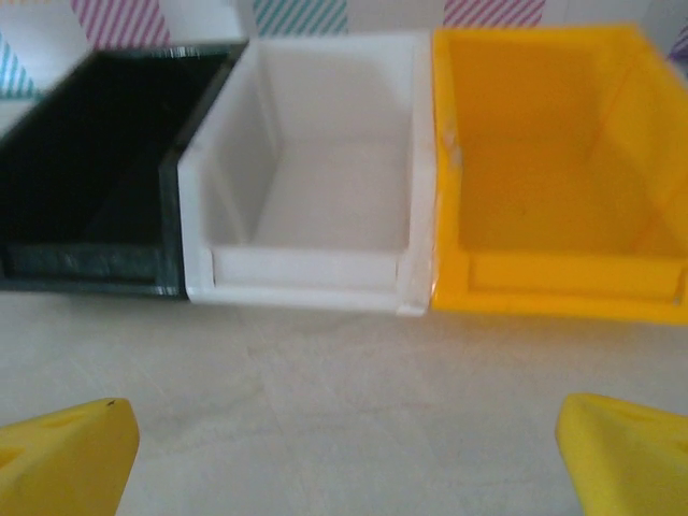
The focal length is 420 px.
Query: which one is more distant point (192, 270) or point (610, 445)
Result: point (192, 270)
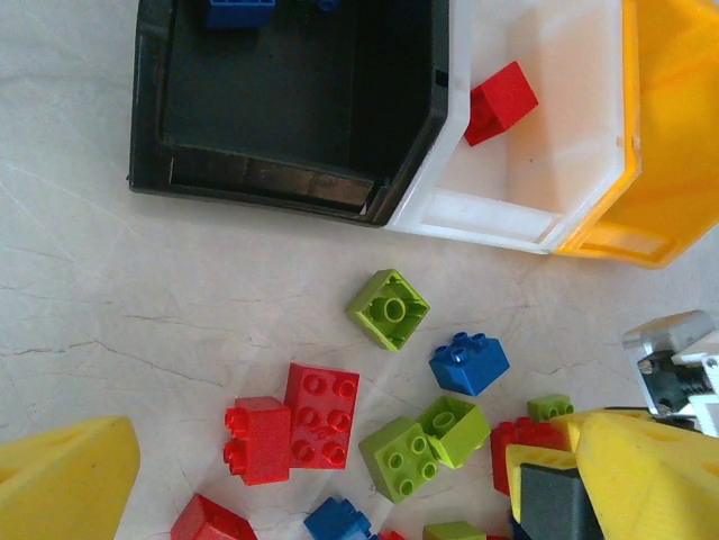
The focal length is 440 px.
Query: which one is more distant point (582, 385) or point (251, 487)
Result: point (582, 385)
